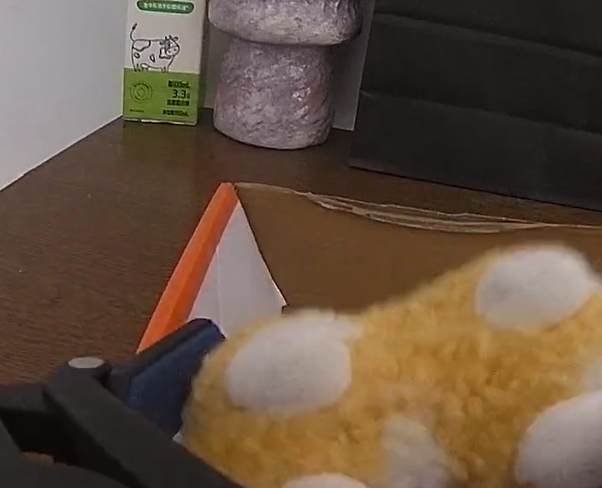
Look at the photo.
Question: Tell me which of the yellow plush toy at (422, 400) and the spot at (31, 9) is more distant from the lens.
A: the yellow plush toy at (422, 400)
B: the spot at (31, 9)
Answer: B

Question: Tell me which of the open cardboard box at (416, 251) and the spot at (32, 99) is more distant from the lens.
A: the open cardboard box at (416, 251)
B: the spot at (32, 99)
Answer: B

Question: Tell me which of the spot at (393, 472) and the spot at (547, 76) is more distant from the lens.
A: the spot at (547, 76)
B: the spot at (393, 472)
Answer: A

Question: Tell me which of the spot at (105, 211) and the spot at (132, 15) is more distant from the lens.
A: the spot at (132, 15)
B: the spot at (105, 211)
Answer: A

